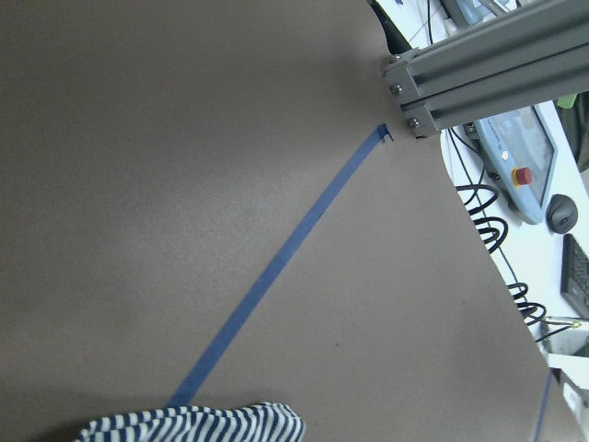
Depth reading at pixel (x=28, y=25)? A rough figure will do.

I'd estimate 8 inches.

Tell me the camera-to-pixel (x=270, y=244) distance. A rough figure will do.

Roughly 9 inches from the viewpoint.

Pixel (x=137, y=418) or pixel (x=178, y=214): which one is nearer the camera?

Pixel (x=137, y=418) is closest.

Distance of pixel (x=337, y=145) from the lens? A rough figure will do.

I'd say 11 inches.

